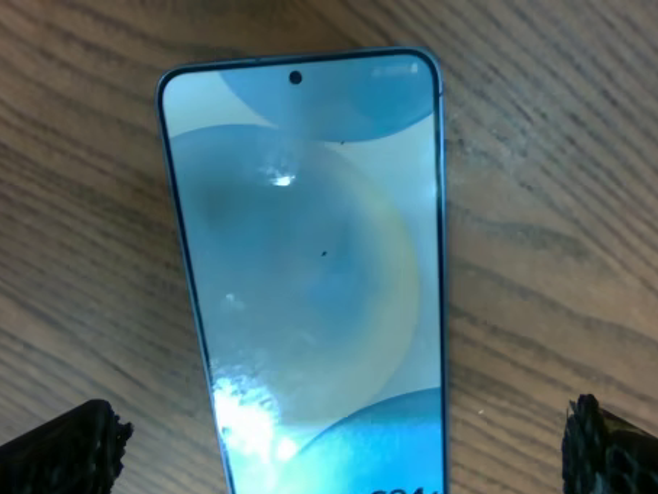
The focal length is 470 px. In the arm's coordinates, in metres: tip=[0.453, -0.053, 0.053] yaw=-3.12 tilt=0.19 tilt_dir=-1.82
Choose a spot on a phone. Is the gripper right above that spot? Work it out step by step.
Phone: pixel (305, 136)
Where the gripper would land: (337, 329)
Error right in the image ≈ -0.009 m
Error up in the image ≈ 0.056 m
Image right, in the arm's axes = (cos(yaw), sin(yaw)) = (cos(-3.12), sin(-3.12)) = (-1.000, -0.022)
Image up, in the arm's axes = (-sin(yaw), cos(yaw)) = (0.022, -1.000)
Move = error right × image right + error up × image up = -0.009 × (-1.000, -0.022) + 0.056 × (0.022, -1.000) = (0.010, -0.056) m
New position = tip + move = (0.453, -0.053) + (0.010, -0.056) = (0.463, -0.109) m
Length of the move = √(0.010² + (-0.056)²) = 0.057 m
Lined up (within 0.02 m)? 0.057 ≥ 0.02, so no
